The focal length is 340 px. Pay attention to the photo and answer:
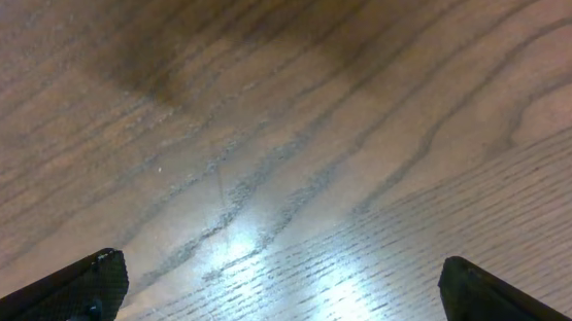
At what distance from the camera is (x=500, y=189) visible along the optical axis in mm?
156

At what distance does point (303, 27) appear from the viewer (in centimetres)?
13.5

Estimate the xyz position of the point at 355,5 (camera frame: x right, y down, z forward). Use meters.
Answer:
(0.028, -0.062, 0.133)

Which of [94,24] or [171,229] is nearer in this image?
[94,24]

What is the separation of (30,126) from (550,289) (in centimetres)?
26.1

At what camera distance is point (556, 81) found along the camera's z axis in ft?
0.47

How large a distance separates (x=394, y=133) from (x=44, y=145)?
15.4 cm

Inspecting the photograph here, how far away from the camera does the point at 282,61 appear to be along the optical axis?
0.453ft

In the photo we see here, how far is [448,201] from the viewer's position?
0.516 feet

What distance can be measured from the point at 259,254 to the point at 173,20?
111mm

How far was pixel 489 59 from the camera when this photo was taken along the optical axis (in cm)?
14.0

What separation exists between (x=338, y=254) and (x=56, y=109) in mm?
143

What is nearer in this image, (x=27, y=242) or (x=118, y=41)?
(x=118, y=41)

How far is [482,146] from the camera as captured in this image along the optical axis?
15.1 centimetres

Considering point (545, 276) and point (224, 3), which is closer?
point (224, 3)

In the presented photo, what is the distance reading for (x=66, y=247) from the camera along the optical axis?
0.521 ft

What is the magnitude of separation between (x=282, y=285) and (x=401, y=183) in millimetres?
76

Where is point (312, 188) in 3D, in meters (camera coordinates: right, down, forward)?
(0.012, 0.013, 0.154)

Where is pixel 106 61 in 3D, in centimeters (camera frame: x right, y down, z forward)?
(-7.4, -4.1, 13.6)

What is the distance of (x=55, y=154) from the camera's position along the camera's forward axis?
0.480 feet

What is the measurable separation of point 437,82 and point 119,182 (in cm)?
14.7
